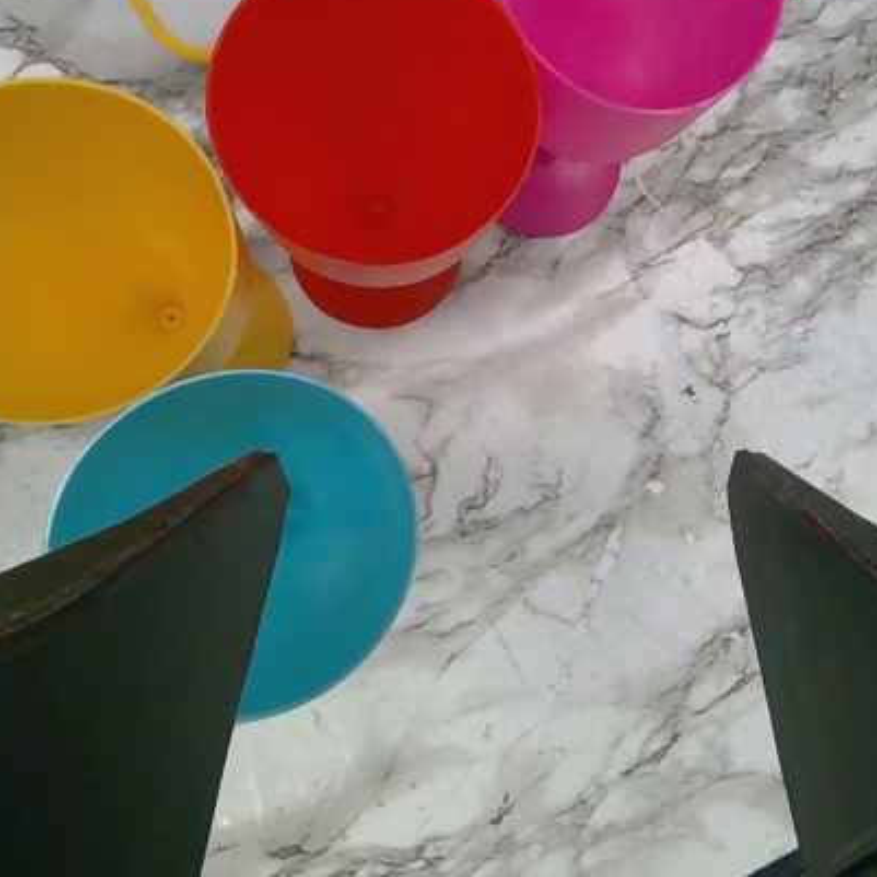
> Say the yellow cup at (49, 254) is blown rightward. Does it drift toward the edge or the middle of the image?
The middle
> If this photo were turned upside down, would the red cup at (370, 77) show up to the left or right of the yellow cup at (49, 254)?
Left
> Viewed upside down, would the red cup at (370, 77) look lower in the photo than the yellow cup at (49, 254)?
Yes
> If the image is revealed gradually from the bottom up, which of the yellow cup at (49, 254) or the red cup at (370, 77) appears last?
The red cup
